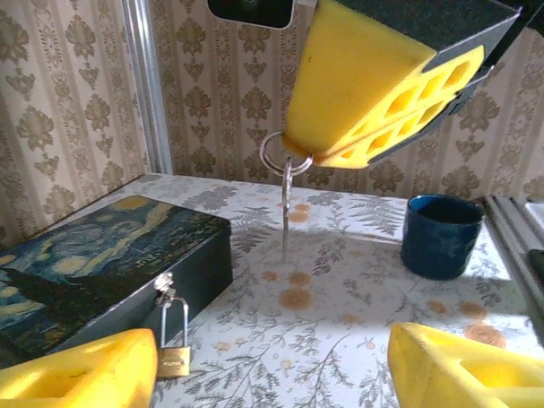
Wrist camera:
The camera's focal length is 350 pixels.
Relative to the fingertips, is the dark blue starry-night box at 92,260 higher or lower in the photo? In the photo, the dark blue starry-night box at 92,260 appears higher than the fingertips.
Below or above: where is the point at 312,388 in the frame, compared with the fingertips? The point at 312,388 appears below the fingertips in the frame.
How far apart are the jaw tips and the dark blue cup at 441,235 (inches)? My estimate: 15.0 inches.
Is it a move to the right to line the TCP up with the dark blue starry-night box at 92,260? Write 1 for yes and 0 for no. 0
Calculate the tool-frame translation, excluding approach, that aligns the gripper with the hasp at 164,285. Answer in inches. Move the gripper 3.9 inches left and 5.2 inches down.
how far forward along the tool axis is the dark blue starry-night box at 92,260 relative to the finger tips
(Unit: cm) 22.4 centimeters.
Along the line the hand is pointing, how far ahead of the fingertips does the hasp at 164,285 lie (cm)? 19.9 centimeters along the approach axis.
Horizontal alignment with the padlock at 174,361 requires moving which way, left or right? From what I can see, left.
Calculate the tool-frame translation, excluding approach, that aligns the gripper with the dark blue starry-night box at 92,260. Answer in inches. Move 6.9 inches left and 4.8 inches down.
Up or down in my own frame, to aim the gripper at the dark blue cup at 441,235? The gripper should go down.
